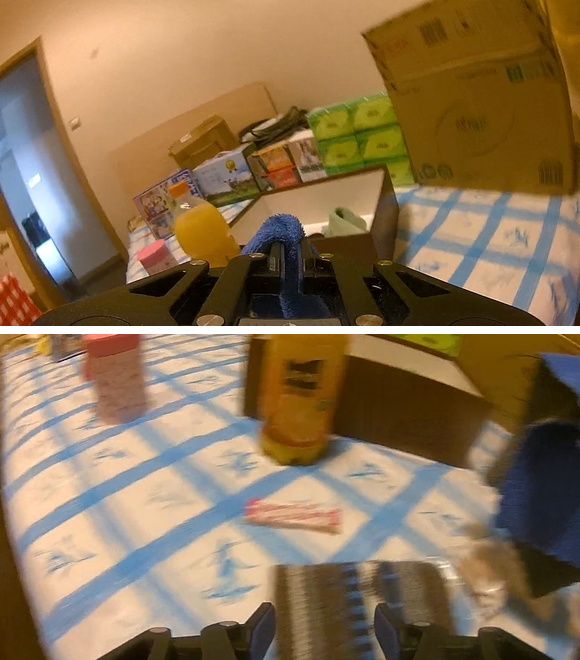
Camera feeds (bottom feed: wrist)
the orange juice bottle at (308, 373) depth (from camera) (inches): 11
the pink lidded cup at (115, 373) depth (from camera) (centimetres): 31
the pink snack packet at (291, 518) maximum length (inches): 4
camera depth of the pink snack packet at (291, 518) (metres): 0.30
